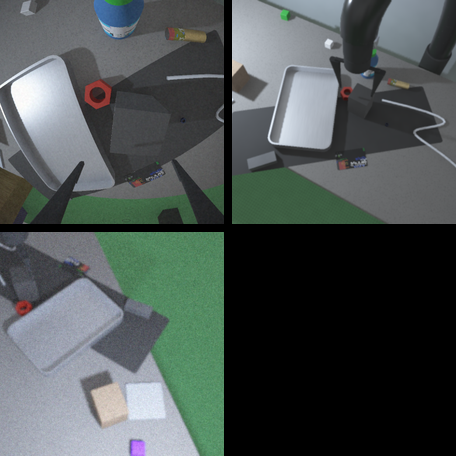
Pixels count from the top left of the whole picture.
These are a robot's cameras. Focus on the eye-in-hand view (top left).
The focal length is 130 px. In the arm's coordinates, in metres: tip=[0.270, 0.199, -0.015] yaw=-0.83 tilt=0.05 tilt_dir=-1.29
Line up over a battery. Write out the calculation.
Battery: at (185, 34)
Where the gripper would land: (126, 147)
Offset right in the image: about 0.098 m
Offset up in the image: about 0.138 m
Image right, in the arm's axes = (cos(yaw), sin(yaw)) = (cos(-0.83), sin(-0.83)) = (0.675, -0.738)
Image up, in the arm's axes = (-sin(yaw), cos(yaw)) = (0.738, 0.675)
Move = offset right * image right + offset up * image up = 0.098 * (0.675, -0.738) + 0.138 * (0.738, 0.675) = (0.168, 0.021) m
Goal = tip + move = (0.270, 0.199) + (0.168, 0.021) = (0.438, 0.220) m
Distance to move = sqrt(0.168^2 + 0.021^2) = 0.169 m
Lined up before moving (within 0.02 m)? 0.169 >= 0.02, so no
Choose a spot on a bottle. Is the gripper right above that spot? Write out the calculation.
Bottle: at (119, 4)
Where the gripper would land: (126, 147)
Offset right in the image: about -0.003 m
Offset up in the image: about 0.141 m
Image right, in the arm's axes = (cos(yaw), sin(yaw)) = (cos(-0.83), sin(-0.83)) = (0.675, -0.738)
Image up, in the arm's axes = (-sin(yaw), cos(yaw)) = (0.738, 0.675)
Move = offset right * image right + offset up * image up = -0.003 * (0.675, -0.738) + 0.141 * (0.738, 0.675) = (0.102, 0.097) m
Goal = tip + move = (0.270, 0.199) + (0.102, 0.097) = (0.372, 0.296) m
Distance to move = sqrt(0.102^2 + 0.097^2) = 0.141 m
Lined up (within 0.02 m)? 0.141 >= 0.02, so no
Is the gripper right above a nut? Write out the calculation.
Nut: at (94, 100)
Where the gripper would land: (126, 147)
Offset right in the image: about -0.044 m
Offset up in the image: about 0.036 m
Image right, in the arm's axes = (cos(yaw), sin(yaw)) = (cos(-0.83), sin(-0.83)) = (0.675, -0.738)
Image up, in the arm's axes = (-sin(yaw), cos(yaw)) = (0.738, 0.675)
Move = offset right * image right + offset up * image up = -0.044 * (0.675, -0.738) + 0.036 * (0.738, 0.675) = (-0.003, 0.057) m
Goal = tip + move = (0.270, 0.199) + (-0.003, 0.057) = (0.267, 0.256) m
Distance to move = sqrt((-0.003)^2 + 0.057^2) = 0.057 m
Lined up (within 0.02 m)? 0.057 >= 0.02, so no
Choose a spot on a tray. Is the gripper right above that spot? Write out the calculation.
Tray: at (55, 125)
Where the gripper would land: (126, 147)
Offset right in the image: about -0.130 m
Offset up in the image: about -0.011 m (measured in the arm's xy plane; from this camera angle, the point appears above the landing spot)
Image right, in the arm's axes = (cos(yaw), sin(yaw)) = (cos(-0.83), sin(-0.83)) = (0.675, -0.738)
Image up, in the arm's axes = (-sin(yaw), cos(yaw)) = (0.738, 0.675)
Move = offset right * image right + offset up * image up = -0.130 * (0.675, -0.738) + (-0.011) * (0.738, 0.675) = (-0.096, 0.089) m
Goal = tip + move = (0.270, 0.199) + (-0.096, 0.089) = (0.174, 0.288) m
Distance to move = sqrt((-0.096)^2 + 0.089^2) = 0.131 m
Lined up (within 0.02 m)? 0.131 >= 0.02, so no
